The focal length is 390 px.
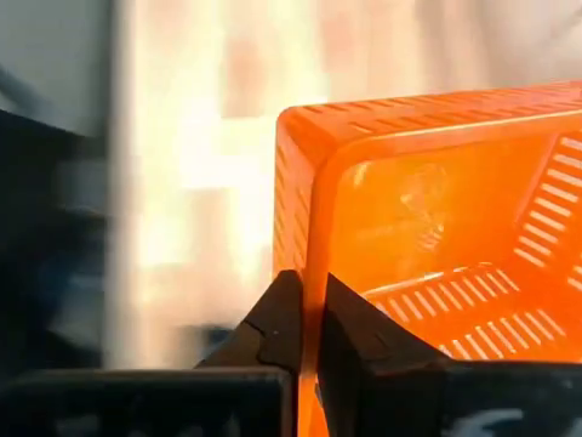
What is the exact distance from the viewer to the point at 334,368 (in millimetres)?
75

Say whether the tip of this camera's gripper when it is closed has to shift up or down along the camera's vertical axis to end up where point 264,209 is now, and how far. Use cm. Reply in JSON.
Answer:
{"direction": "up", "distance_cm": 2.7}

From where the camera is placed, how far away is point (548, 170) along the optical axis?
18.5 cm

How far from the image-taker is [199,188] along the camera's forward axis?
37.4 cm

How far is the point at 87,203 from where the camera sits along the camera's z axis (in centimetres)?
37.1

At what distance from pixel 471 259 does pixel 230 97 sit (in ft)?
0.927

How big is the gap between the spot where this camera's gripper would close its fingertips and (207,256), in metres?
0.266

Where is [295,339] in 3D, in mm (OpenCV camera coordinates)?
(1, 21, 68)

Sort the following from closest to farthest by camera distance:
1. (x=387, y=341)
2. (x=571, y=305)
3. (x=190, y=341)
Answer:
(x=387, y=341) → (x=571, y=305) → (x=190, y=341)

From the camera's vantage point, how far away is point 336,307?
82mm

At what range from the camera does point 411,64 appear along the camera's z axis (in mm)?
416

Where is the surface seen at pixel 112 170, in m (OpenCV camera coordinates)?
(-0.174, -0.047, 0.372)

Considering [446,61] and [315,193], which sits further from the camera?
[446,61]

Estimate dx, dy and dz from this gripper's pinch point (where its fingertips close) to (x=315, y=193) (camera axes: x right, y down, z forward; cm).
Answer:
(0.1, -2.4, -3.1)

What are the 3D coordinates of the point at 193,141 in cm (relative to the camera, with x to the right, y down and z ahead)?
(-9.6, -7.6, 38.2)

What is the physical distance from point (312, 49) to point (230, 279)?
250 millimetres

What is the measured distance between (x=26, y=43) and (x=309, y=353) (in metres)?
0.461

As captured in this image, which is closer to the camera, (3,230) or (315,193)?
(315,193)

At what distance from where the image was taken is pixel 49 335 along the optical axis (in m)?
0.363

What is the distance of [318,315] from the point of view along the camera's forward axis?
0.280 feet

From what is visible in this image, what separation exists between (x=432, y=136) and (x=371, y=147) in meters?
0.014

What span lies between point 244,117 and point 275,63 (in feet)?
0.220

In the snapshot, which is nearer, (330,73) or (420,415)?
(420,415)

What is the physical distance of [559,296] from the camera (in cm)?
19.0

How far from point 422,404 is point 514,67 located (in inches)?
18.68

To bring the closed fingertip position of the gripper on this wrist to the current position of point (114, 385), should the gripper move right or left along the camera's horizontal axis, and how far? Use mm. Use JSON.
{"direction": "left", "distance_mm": 19}

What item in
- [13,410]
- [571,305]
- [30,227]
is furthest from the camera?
[30,227]
